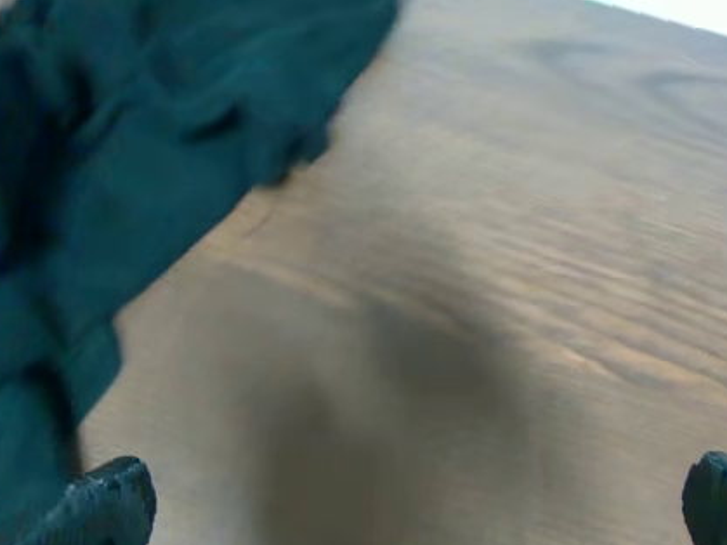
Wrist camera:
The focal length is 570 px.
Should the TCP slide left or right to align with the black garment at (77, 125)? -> left
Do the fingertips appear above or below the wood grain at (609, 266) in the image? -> below
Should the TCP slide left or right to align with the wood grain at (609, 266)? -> right
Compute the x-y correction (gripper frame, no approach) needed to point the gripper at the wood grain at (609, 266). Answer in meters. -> 0.109 meters right, 0.063 meters down
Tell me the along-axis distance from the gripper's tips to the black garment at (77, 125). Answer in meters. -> 0.222 meters
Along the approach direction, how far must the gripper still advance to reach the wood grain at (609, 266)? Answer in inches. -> 9.1 inches
